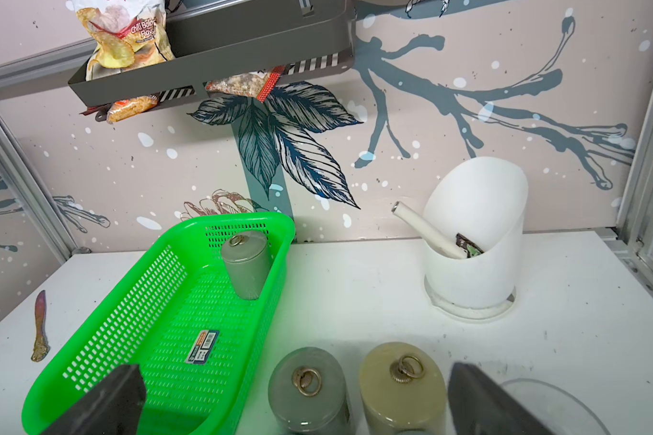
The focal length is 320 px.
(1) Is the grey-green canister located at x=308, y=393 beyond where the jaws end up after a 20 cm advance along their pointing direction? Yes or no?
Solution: no
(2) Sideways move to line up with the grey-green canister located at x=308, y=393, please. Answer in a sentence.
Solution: The lateral move that lines the hand up with the grey-green canister located at x=308, y=393 is 0.014 m to the right.
